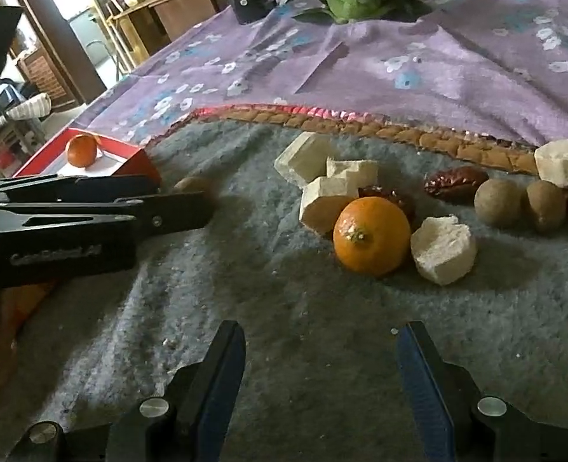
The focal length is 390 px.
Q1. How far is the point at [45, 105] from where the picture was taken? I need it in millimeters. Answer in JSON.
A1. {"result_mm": 2821}

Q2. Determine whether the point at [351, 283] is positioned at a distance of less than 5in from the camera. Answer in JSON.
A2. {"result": false}

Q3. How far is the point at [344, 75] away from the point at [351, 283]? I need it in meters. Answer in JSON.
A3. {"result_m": 0.206}

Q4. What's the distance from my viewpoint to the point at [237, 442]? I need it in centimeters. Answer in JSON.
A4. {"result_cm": 14.2}

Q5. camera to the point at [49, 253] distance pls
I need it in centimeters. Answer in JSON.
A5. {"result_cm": 11.9}

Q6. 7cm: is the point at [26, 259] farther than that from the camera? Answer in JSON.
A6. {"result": true}

